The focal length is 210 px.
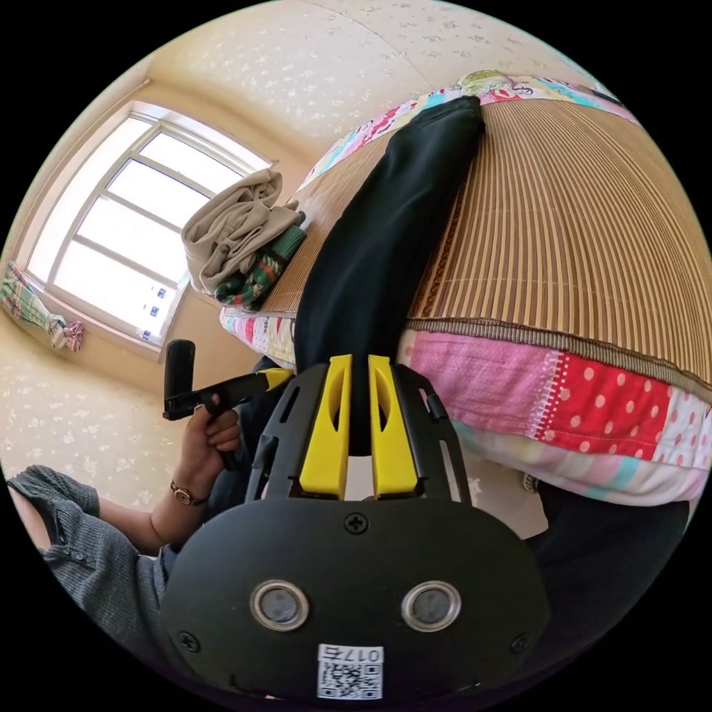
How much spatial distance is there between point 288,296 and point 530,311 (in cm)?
38.2

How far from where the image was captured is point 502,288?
0.423 ft

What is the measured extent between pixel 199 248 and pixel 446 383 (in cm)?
51.9

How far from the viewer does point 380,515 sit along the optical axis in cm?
4.6

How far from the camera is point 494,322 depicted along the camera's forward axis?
0.127 meters

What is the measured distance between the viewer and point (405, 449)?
0.070 m

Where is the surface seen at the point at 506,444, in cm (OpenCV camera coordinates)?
(11.6, 6.2, 13.0)

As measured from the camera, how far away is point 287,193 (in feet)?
4.155

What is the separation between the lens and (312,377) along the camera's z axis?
0.101m

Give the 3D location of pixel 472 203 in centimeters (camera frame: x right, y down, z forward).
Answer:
(13.1, -18.1, 17.1)

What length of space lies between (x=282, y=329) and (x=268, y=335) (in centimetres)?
7.1

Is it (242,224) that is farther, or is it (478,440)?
(242,224)

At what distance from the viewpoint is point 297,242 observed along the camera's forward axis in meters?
0.444

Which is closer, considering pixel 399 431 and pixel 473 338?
pixel 399 431

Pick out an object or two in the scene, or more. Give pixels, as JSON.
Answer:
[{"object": "window", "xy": [127, 223]}, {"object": "mat", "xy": [578, 223]}]

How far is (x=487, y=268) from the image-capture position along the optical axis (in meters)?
0.142

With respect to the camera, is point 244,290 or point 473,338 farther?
point 244,290

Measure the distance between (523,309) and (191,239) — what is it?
574 millimetres
